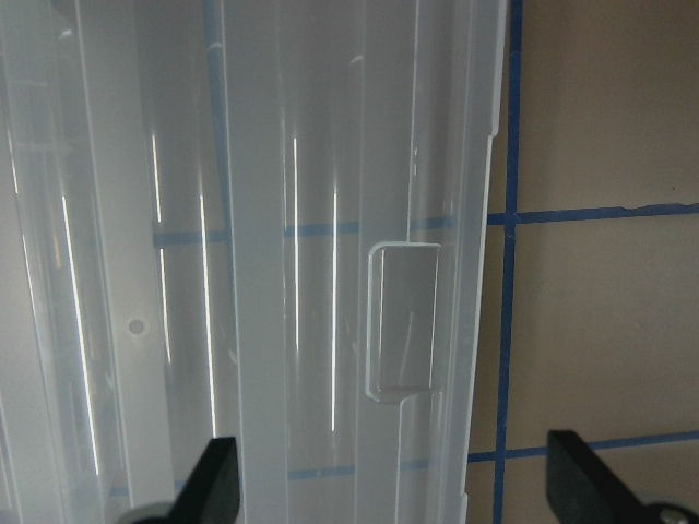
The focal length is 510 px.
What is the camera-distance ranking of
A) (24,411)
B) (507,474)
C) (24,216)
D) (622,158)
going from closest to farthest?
(24,216) → (24,411) → (622,158) → (507,474)

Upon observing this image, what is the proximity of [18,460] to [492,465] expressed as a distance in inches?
16.86

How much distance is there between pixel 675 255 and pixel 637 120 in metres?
0.134

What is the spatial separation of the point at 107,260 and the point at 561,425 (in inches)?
17.57

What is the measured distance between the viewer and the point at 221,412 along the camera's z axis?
0.473 meters

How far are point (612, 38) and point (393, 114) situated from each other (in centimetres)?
19.3

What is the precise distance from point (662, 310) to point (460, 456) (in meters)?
0.304

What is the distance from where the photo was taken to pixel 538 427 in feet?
1.656

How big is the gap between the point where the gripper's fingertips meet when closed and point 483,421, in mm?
371

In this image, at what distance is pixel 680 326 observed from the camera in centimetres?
49.1

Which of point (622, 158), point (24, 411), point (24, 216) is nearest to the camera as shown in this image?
point (24, 216)

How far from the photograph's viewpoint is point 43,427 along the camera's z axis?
1.352ft

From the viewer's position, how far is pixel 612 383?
50.0 cm

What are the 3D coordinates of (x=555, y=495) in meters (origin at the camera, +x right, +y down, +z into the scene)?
(0.056, 0.064, 0.140)

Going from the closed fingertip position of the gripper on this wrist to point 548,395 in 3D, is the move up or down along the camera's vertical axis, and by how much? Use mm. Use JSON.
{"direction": "down", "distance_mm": 73}

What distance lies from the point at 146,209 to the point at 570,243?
36.4cm

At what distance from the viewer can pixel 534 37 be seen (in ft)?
1.355

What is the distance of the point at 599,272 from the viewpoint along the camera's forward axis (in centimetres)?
46.9

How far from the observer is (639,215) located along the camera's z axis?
1.506ft

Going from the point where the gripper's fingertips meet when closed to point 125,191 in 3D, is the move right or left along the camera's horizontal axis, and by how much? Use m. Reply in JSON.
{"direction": "left", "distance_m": 0.186}

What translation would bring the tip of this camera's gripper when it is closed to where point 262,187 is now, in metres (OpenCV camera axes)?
(-0.086, -0.120, 0.265)

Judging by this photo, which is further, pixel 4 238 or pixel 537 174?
pixel 537 174

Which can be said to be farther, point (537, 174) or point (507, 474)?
point (507, 474)

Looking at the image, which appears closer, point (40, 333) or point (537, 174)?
point (40, 333)

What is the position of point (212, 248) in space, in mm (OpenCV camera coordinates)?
(-119, -12, 433)

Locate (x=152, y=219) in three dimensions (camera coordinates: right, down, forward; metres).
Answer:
(-0.158, -0.033, 0.403)

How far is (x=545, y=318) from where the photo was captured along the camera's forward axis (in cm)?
47.6
